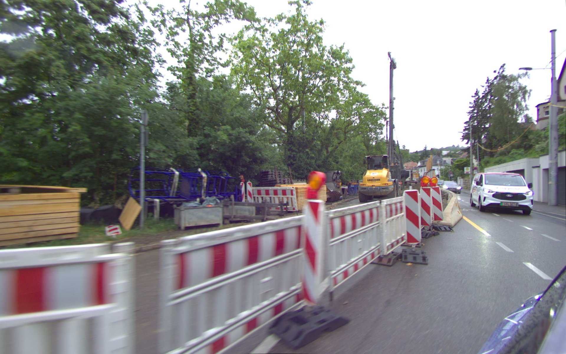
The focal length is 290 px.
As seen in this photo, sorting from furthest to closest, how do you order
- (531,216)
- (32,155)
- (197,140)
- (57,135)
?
(531,216)
(197,140)
(32,155)
(57,135)

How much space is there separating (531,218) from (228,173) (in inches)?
470

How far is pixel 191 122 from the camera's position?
1256 centimetres

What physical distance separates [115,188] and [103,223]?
115cm

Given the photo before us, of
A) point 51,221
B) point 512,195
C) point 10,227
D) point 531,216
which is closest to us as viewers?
point 10,227

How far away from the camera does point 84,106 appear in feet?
25.2

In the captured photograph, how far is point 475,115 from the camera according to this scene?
185 feet

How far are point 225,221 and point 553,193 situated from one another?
1996 cm

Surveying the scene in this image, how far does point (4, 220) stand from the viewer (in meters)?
5.63

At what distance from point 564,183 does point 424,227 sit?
55.0 ft

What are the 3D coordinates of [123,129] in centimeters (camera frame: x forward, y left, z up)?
(914, 486, 131)

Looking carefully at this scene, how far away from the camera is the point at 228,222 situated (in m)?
9.12

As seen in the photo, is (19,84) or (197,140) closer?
(19,84)

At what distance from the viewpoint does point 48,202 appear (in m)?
6.13

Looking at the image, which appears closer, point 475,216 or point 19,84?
point 19,84

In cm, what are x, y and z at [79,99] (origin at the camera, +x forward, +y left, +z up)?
(755, 515, 183)

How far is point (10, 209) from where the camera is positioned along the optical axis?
18.8 feet

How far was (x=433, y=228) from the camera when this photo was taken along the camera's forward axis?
8477 millimetres

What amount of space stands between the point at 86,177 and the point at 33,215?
4.12 metres

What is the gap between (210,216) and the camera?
851cm

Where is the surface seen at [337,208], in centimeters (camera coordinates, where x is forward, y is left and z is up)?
(1460, -290, -167)

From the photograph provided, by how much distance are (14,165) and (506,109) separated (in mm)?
51225
